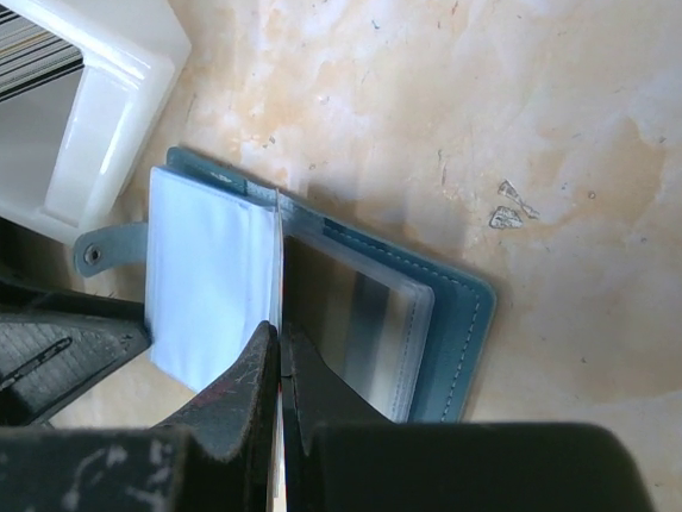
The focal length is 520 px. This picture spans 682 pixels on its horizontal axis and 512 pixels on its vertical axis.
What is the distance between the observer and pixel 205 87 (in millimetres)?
206

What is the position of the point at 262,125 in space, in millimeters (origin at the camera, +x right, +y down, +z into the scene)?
(-29, -47, 186)

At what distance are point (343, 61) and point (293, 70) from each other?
0.87 inches

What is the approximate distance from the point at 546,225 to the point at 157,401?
24.0 cm

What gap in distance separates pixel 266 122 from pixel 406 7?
66 mm

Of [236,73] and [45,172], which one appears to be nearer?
[236,73]

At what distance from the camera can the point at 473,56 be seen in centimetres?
12.9

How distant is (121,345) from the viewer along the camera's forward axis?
0.227 metres

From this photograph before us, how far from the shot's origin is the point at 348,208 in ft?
0.539

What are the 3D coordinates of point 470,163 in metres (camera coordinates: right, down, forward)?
(0.033, -0.023, 0.134)

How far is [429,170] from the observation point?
14.3cm

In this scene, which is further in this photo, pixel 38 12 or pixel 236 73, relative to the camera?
pixel 236 73

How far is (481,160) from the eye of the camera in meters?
0.132

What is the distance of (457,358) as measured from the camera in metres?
0.142

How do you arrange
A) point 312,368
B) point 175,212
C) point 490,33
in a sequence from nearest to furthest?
point 312,368, point 490,33, point 175,212

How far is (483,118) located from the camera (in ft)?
0.425

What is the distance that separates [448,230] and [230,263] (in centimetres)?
9.1

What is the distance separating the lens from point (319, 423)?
7.6cm

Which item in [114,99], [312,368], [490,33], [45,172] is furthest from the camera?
[45,172]

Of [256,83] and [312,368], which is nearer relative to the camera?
[312,368]

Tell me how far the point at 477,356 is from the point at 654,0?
0.285 feet

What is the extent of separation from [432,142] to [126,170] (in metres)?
0.136

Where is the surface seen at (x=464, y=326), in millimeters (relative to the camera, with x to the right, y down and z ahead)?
(33, 19, 139)
